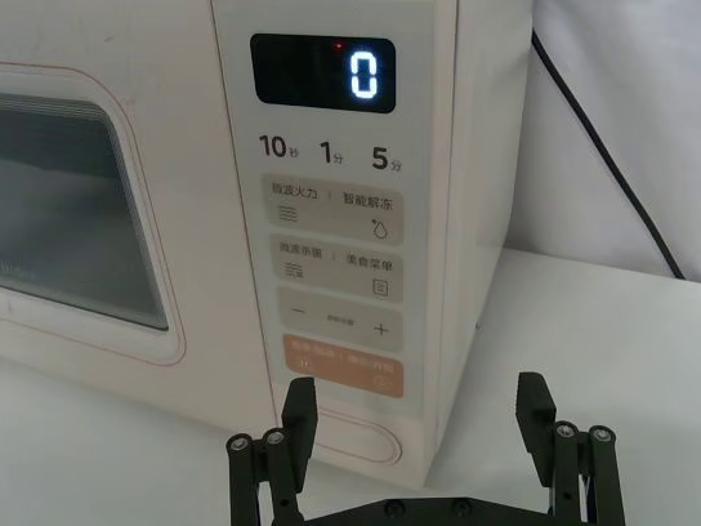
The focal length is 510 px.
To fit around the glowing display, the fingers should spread 2 centimetres.
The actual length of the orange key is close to 6 centimetres.
